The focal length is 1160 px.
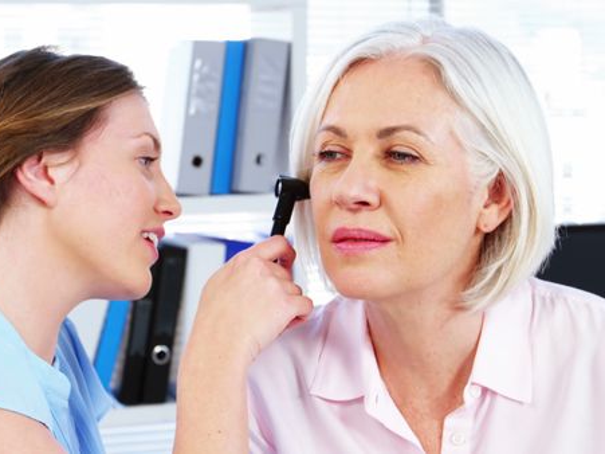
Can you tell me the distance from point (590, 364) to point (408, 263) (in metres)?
0.29

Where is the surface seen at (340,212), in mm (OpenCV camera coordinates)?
(47, -18, 1460)

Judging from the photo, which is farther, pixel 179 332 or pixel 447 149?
pixel 179 332

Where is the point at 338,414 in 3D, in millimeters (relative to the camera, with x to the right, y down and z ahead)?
(49, 255, 1587)

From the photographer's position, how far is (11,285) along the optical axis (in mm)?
1434

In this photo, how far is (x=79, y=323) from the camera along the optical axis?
7.67 ft

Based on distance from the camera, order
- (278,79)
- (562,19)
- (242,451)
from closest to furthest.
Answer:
1. (242,451)
2. (278,79)
3. (562,19)

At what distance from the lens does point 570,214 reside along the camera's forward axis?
141 inches

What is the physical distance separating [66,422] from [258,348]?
283 mm

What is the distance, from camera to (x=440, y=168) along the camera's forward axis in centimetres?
146

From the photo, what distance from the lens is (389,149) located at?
4.80 ft

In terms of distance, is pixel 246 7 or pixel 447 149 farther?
pixel 246 7

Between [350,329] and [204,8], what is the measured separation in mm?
1489

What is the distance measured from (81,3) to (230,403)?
1.08m

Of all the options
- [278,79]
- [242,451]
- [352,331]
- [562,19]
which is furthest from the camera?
[562,19]

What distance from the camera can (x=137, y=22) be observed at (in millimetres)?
2954

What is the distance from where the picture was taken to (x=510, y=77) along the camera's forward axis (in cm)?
149

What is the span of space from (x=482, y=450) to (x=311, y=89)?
53 centimetres

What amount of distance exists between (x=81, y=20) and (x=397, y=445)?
1744 millimetres

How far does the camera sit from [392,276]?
4.74 ft

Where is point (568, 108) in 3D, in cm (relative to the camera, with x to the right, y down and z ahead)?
(80, -36, 356)

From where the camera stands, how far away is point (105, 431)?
2.34m

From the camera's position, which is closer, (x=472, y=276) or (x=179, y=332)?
(x=472, y=276)
